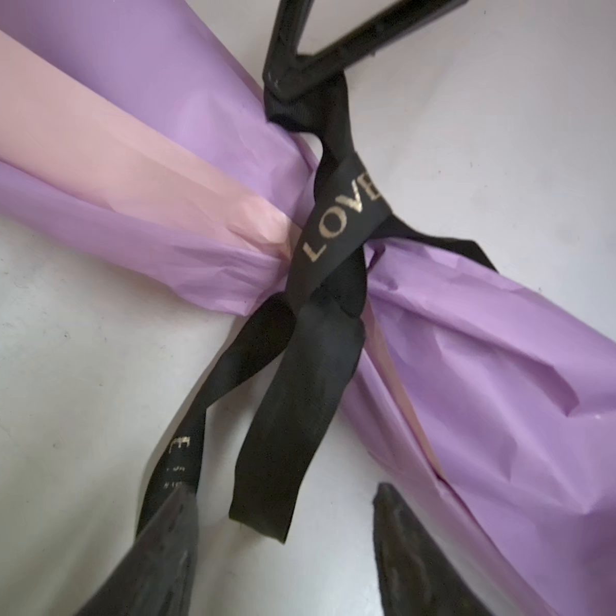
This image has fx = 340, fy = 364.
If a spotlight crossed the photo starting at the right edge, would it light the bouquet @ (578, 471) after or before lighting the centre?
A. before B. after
A. before

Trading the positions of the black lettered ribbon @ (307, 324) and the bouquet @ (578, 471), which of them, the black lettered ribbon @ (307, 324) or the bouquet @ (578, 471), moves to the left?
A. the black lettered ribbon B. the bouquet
B. the bouquet

